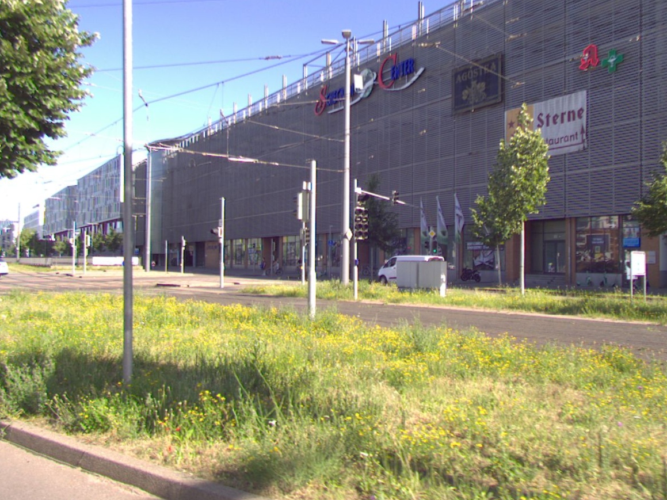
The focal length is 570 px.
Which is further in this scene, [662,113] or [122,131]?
[662,113]

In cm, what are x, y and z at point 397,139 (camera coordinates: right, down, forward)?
(735, -1225, 6525)

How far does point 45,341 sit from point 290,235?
6341 cm

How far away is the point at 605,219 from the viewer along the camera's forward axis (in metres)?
37.4

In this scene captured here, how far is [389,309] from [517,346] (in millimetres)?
9981

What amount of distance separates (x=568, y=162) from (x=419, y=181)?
15.3 m

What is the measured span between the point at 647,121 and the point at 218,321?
106 feet

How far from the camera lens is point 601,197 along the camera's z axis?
38072 millimetres

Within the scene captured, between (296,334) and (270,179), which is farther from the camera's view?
(270,179)

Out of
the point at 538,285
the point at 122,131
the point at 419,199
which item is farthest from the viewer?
the point at 419,199

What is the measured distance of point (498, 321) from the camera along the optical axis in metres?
16.0

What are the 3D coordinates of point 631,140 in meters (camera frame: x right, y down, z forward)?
(18.93, -6.78, 36.18)

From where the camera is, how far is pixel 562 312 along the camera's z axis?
16.8 meters

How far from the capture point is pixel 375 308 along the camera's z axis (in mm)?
20638

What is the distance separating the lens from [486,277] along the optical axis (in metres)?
46.6

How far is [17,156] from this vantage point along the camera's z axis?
29.3 feet

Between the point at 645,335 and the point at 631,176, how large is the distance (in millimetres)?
26753

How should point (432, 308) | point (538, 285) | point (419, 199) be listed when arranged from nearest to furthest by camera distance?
1. point (432, 308)
2. point (538, 285)
3. point (419, 199)

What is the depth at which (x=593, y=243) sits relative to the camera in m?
38.7

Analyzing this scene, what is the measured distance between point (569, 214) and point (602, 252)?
349 cm

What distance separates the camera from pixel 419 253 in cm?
5308

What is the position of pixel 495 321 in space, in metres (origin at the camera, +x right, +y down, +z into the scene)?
(4.50, 1.93, 15.94)
